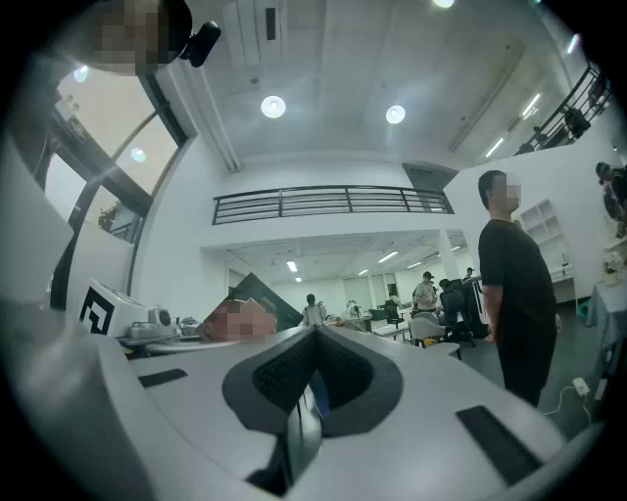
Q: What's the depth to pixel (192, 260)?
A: Around 243.1 centimeters.
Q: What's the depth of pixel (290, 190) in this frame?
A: Somewhere near 338.7 centimeters.
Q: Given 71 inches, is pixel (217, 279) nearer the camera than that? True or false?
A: false
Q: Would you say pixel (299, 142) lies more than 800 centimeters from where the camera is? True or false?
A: false
